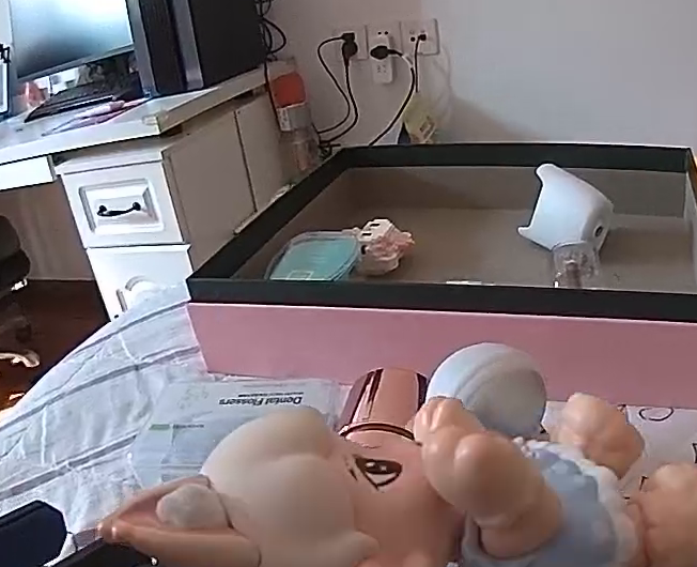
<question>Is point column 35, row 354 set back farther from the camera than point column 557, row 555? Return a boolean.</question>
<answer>true</answer>
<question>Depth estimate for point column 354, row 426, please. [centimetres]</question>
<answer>25</answer>
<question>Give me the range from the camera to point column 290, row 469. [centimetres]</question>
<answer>8</answer>
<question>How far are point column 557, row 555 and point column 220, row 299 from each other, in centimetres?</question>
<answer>29</answer>
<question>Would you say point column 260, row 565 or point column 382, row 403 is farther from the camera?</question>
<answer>point column 382, row 403</answer>
